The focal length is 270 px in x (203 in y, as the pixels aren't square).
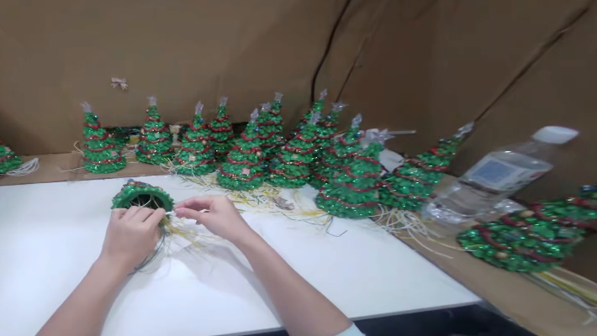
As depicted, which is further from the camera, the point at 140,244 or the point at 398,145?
the point at 398,145

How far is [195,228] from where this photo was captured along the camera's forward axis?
1.360 feet

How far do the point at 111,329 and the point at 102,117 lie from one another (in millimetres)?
604

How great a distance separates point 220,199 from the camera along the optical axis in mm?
340

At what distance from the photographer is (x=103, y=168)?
498 millimetres

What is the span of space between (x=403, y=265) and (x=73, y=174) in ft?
2.143

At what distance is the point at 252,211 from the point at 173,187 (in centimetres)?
18.3

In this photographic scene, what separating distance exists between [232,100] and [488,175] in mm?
533

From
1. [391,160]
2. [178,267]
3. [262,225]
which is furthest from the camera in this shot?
[391,160]

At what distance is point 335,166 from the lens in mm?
618

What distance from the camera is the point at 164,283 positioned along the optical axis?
29.0 cm

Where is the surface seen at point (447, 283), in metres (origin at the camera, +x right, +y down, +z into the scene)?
(0.190, 0.215, 0.456)

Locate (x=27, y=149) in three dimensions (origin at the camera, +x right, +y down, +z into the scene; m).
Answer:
(-0.654, -0.086, 0.491)

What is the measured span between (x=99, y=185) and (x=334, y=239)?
19.10 inches

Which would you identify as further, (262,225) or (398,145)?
(398,145)

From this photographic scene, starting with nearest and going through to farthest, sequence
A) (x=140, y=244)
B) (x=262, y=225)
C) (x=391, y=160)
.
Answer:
1. (x=140, y=244)
2. (x=262, y=225)
3. (x=391, y=160)

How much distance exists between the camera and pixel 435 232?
0.568 m

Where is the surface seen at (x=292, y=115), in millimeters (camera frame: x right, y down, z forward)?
(-26, -198, 862)

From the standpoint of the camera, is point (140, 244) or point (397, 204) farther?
point (397, 204)

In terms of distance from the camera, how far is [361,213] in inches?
21.98

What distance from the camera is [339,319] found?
29.1 cm

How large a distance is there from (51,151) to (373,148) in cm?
71.1

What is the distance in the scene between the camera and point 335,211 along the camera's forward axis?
1.801 ft
